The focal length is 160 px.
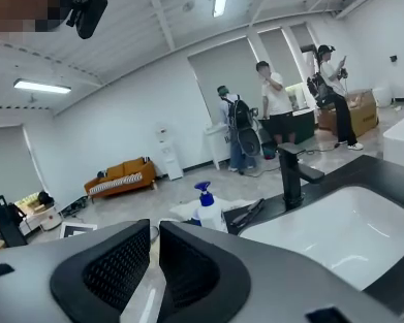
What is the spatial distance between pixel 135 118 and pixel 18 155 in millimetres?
2991

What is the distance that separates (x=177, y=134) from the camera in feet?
11.20

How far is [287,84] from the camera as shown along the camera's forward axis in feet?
11.24

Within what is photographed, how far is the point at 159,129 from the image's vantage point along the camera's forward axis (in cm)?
319.7

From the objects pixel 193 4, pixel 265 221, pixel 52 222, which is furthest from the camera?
pixel 52 222

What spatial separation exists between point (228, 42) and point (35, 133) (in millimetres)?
5215

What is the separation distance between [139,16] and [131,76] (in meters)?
1.59

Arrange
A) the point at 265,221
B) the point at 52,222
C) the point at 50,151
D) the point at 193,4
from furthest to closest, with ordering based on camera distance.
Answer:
the point at 50,151 → the point at 52,222 → the point at 193,4 → the point at 265,221

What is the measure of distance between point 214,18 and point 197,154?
2.91 metres

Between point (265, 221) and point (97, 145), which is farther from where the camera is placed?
point (97, 145)

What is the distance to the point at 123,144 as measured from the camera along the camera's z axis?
3.36 metres

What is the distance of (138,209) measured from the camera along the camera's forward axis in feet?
8.10

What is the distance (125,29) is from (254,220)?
2890mm

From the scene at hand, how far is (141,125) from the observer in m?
3.29

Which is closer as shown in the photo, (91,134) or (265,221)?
(265,221)

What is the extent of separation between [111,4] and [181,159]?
313.0 centimetres

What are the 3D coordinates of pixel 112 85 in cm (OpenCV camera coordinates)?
(-202.6, -179.3, 300.2)

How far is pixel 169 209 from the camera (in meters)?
2.25

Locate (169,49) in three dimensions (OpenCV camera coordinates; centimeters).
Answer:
(-56.1, -237.8, 280.8)

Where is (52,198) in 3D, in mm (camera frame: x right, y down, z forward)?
(-3374, 1011, 2550)

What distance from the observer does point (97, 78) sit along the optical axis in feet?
8.86

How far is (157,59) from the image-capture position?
2971 millimetres

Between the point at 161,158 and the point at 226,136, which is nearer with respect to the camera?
the point at 226,136
